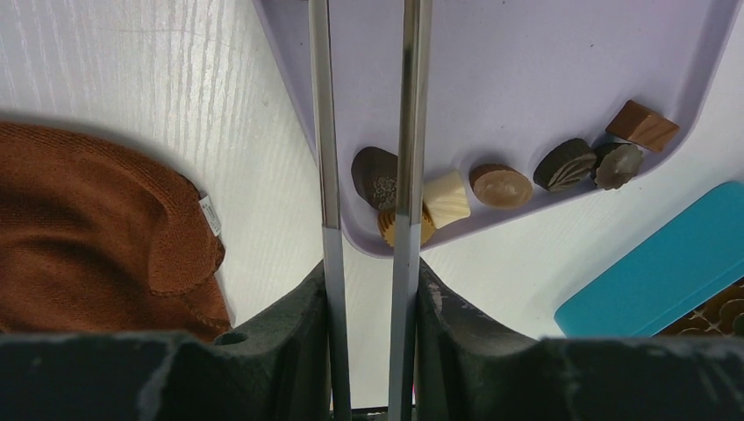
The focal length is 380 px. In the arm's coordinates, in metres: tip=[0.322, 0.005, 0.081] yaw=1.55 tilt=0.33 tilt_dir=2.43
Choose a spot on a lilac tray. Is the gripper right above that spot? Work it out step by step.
Lilac tray: at (543, 63)
Spot straight below the gripper: (345, 173)
Gap right in the image: about 0.104 m
Gap up in the image: about 0.051 m
Image right, in the arm's axes = (cos(yaw), sin(yaw)) = (cos(1.55), sin(1.55)) = (0.021, 1.000)
Image up, in the arm's axes = (-sin(yaw), cos(yaw)) = (-1.000, 0.021)
Move = gap right * image right + gap up * image up = 0.104 * (0.021, 1.000) + 0.051 * (-1.000, 0.021) = (-0.049, 0.105) m
Target = tip + move = (0.322, 0.005) + (-0.049, 0.105) = (0.273, 0.110) m
Distance to move = sqrt((-0.049)^2 + 0.105^2) = 0.116 m
Lined up (within 0.02 m)? 0.116 >= 0.02, so no
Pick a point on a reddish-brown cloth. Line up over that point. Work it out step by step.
Reddish-brown cloth: at (112, 252)
Spot straight below the gripper: (345, 173)
Gap right in the image: about -0.126 m
Gap up in the image: about -0.032 m
Image right, in the arm's axes = (cos(yaw), sin(yaw)) = (cos(1.55), sin(1.55)) = (0.021, 1.000)
Image up, in the arm's axes = (-sin(yaw), cos(yaw)) = (-1.000, 0.021)
Move = gap right * image right + gap up * image up = -0.126 * (0.021, 1.000) + (-0.032) * (-1.000, 0.021) = (0.029, -0.127) m
Target = tip + move = (0.322, 0.005) + (0.029, -0.127) = (0.351, -0.122) m
Distance to move = sqrt(0.029^2 + (-0.127)^2) = 0.130 m
Lined up to begin with (within 0.02 m)? 0.130 >= 0.02, so no
